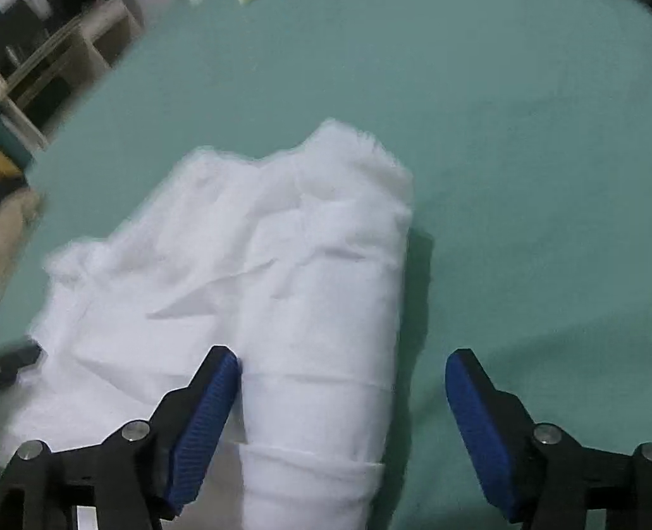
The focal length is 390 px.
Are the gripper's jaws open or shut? Open
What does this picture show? A robot gripper with blue-padded fingers is positioned around the edge of a white cloth lying on a green surface.
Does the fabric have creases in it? Yes, it does.
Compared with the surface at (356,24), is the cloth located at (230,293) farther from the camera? No.
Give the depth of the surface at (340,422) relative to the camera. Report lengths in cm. It's 10.5 centimeters away.
